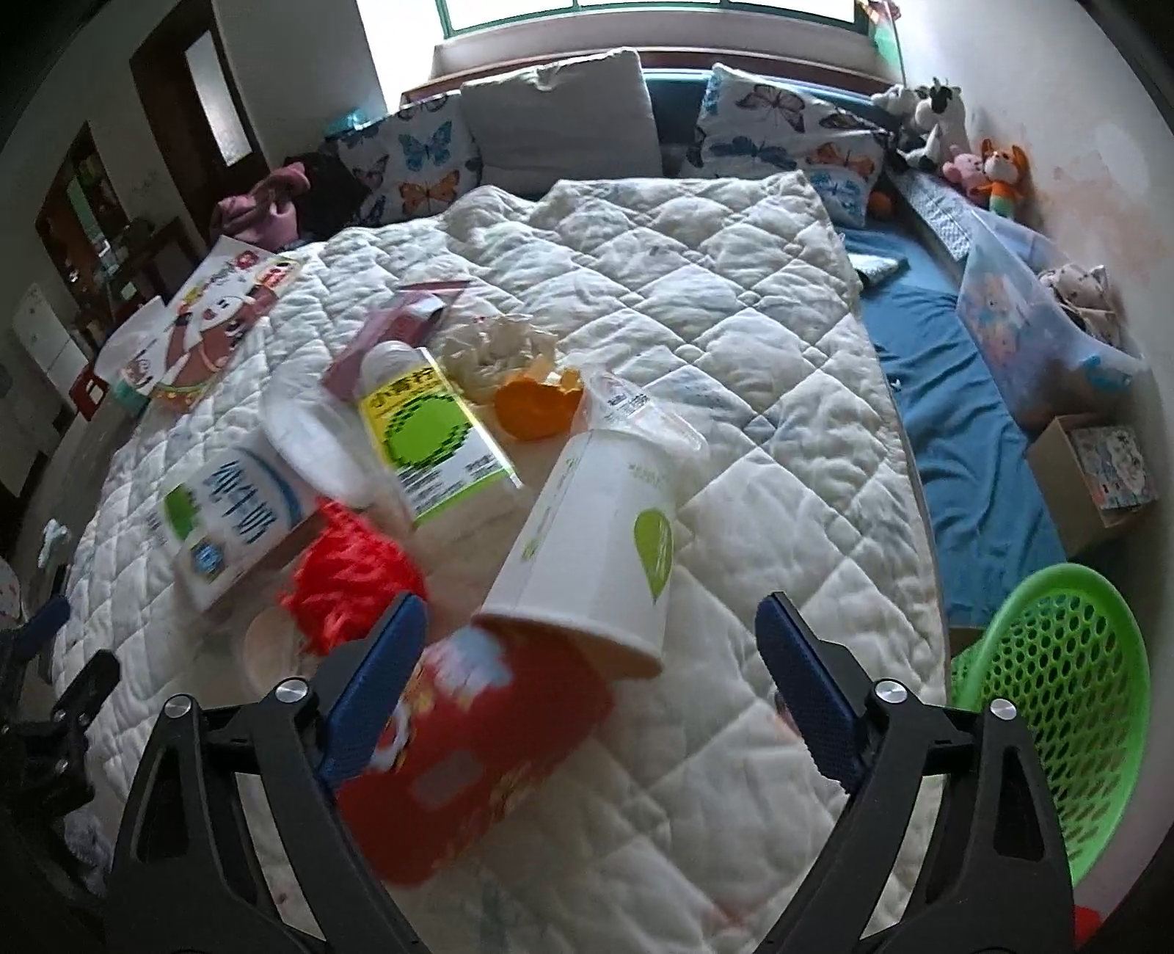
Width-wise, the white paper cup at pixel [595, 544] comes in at 5.5 cm.
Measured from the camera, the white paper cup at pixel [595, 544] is 14.5 cm away.
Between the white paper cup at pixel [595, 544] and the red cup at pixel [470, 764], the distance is 8.0 cm.
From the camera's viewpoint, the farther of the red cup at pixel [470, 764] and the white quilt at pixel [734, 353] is the white quilt.
